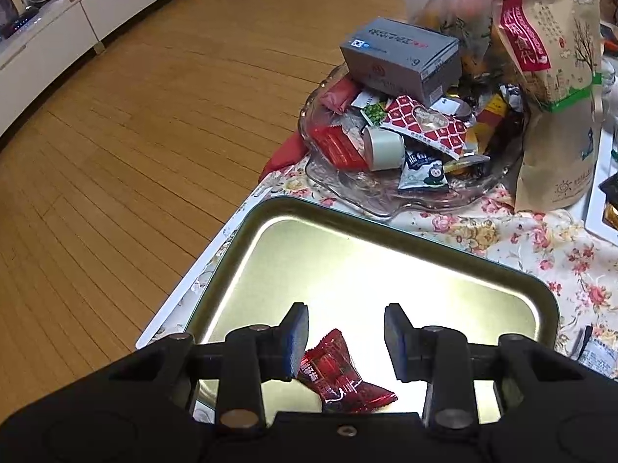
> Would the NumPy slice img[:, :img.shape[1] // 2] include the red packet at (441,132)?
no
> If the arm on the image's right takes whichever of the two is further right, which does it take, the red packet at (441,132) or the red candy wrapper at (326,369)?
the red packet
